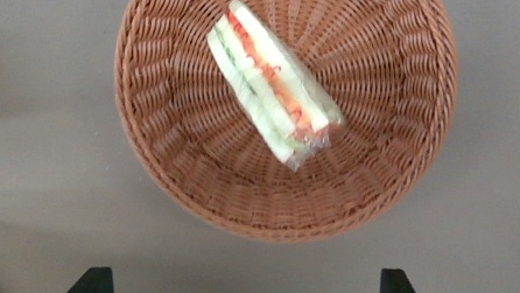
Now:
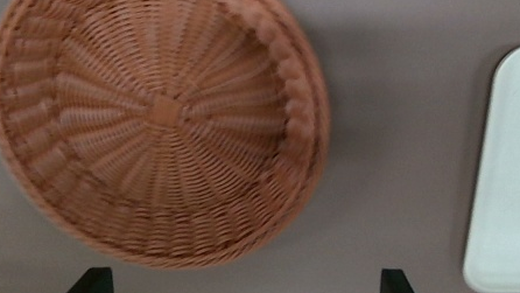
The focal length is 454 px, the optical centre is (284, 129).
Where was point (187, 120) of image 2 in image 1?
hidden
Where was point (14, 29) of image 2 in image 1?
[145, 6]
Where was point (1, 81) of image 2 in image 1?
[130, 60]
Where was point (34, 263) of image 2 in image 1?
[144, 256]
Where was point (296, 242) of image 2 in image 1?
[411, 209]
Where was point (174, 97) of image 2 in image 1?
hidden
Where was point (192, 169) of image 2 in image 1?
hidden
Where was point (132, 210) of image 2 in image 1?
[248, 188]
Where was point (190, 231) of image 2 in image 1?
[311, 203]
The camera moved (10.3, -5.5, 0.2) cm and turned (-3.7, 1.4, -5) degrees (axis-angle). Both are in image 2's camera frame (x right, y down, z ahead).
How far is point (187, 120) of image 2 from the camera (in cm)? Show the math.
In image 1: hidden, so can't triangulate
Depth ≈ 42.9 cm
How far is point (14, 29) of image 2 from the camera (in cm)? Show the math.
In image 1: (145, 6)
Lens distortion: small
With the camera's turn undone = (145, 6) rotated by (3.7, -1.4, 5) degrees = (143, -40)
Shift in x = 143 - 14 = 129 px
Pixels from centre = 143 - 284 = -141 px
Depth = (focal length · move right - pixels from centre · move ahead) / shift = (454 · 10.3 - (-141) · 0.2) / 129 = (4676.2 - (-28.2)) / 129 = 4704.4 / 129 = 36.5 cm
